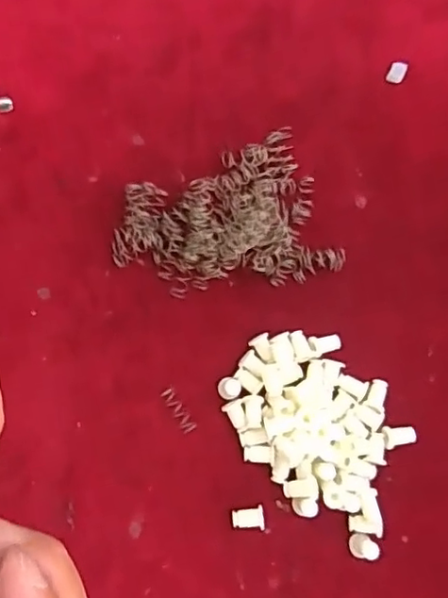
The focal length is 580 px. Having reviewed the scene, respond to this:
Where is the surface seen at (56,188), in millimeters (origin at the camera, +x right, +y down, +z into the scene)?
(-96, -64, 322)

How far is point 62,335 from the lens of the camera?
1.001 feet

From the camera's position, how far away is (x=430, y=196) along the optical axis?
0.346 metres

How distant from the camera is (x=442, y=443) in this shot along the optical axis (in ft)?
1.055

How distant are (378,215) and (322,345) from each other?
0.084 meters

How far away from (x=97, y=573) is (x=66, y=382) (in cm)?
9.5

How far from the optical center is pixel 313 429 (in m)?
0.301

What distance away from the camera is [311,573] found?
0.303m

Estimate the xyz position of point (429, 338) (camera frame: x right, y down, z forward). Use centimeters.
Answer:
(11.1, 2.1, 32.9)

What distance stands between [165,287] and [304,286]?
0.252 ft

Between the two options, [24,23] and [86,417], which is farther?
[24,23]

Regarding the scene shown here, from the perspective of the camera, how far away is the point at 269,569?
0.980ft

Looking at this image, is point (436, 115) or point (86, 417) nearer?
point (86, 417)

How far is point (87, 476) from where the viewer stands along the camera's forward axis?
0.963ft

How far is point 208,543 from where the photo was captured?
0.296 metres

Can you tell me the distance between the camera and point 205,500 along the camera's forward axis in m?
0.300

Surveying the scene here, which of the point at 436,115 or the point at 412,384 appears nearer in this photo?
the point at 412,384

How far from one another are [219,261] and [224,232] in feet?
0.054

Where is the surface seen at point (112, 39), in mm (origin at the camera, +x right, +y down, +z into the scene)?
(-67, -156, 337)

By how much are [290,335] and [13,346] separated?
147 mm

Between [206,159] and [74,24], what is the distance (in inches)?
4.54
